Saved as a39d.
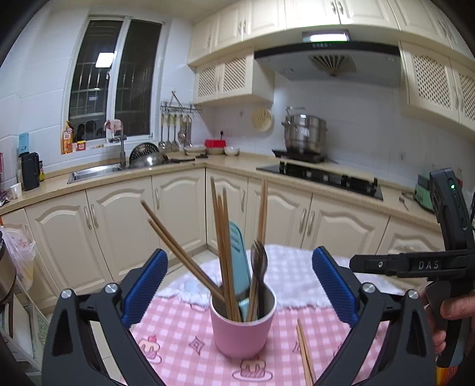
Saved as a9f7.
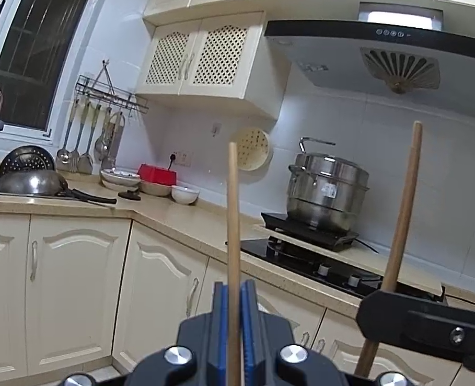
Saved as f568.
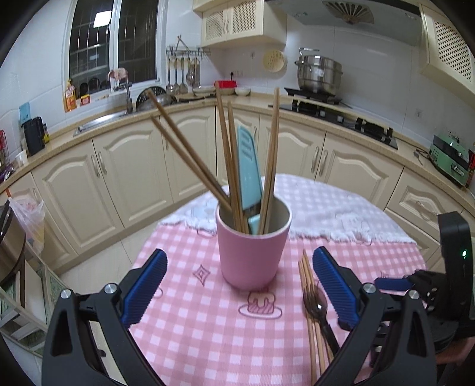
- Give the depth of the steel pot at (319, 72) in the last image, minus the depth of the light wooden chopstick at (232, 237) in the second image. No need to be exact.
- 640 mm.
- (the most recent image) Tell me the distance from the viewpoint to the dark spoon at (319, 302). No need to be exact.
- Around 199 mm.
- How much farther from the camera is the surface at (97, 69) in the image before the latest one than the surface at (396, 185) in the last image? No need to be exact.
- 915 mm.
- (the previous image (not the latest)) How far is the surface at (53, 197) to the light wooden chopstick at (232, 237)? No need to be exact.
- Around 1085 mm.
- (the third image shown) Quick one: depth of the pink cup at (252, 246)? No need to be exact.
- Around 168 mm.
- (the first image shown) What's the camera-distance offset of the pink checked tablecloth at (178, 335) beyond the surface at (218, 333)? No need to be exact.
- Around 35 mm.
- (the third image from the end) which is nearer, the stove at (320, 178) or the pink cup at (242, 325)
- The pink cup.
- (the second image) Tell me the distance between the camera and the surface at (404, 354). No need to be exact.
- Around 655 mm.
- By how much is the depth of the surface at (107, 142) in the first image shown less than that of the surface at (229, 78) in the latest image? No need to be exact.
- 464 mm.
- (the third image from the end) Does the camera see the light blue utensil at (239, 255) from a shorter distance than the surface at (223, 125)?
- Yes.
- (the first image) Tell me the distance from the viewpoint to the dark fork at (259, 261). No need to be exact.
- Around 223 mm.
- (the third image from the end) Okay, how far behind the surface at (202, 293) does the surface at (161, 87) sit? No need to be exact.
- Around 1064 mm.
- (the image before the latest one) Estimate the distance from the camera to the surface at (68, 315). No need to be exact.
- Around 1060 mm.
